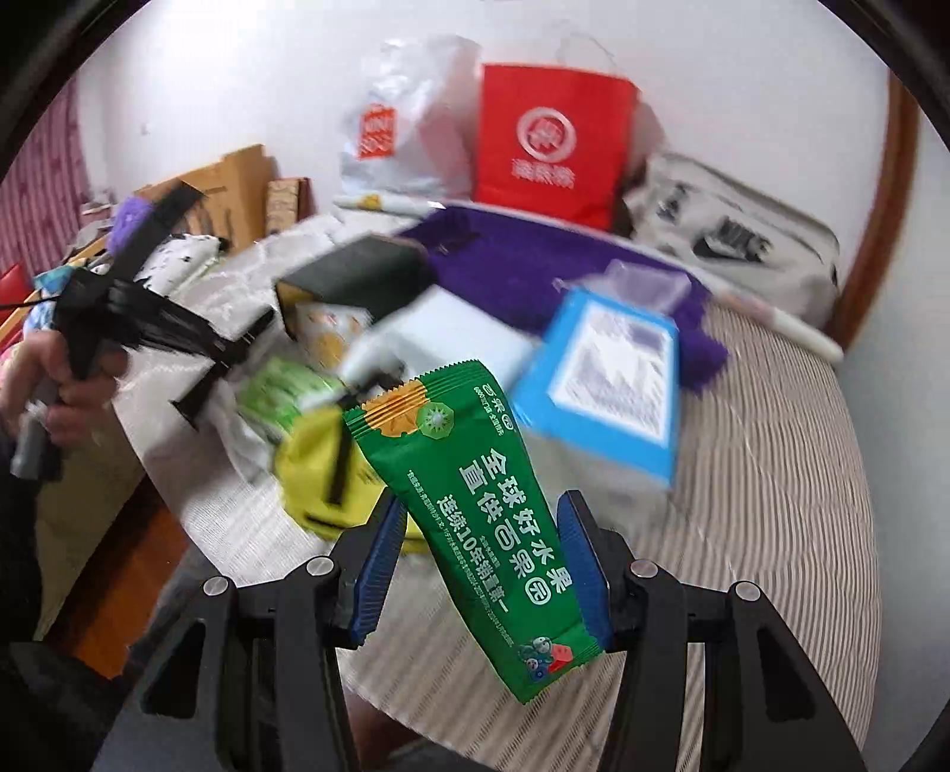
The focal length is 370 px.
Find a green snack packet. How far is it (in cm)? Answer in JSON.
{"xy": [475, 493], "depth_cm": 11.2}
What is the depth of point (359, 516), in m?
0.17
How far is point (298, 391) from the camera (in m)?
0.23
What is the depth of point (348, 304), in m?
0.26
